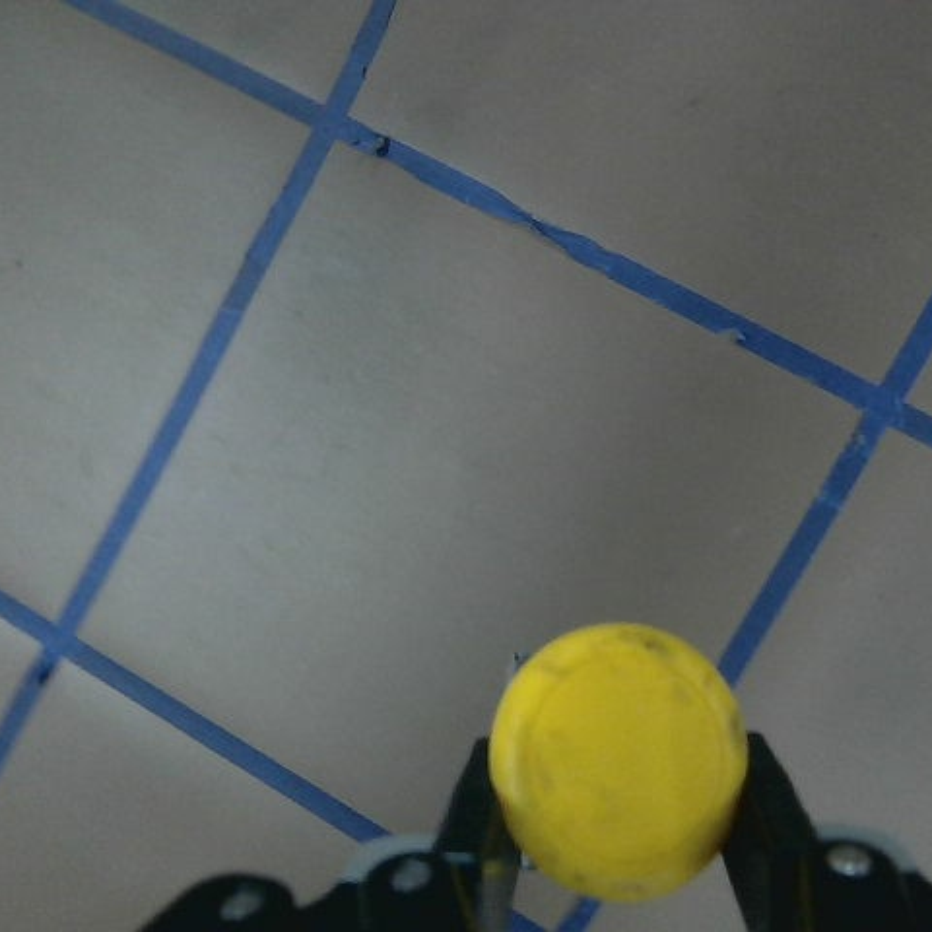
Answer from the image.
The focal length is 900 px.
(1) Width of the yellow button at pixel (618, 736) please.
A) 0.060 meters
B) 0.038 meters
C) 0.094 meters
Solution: B
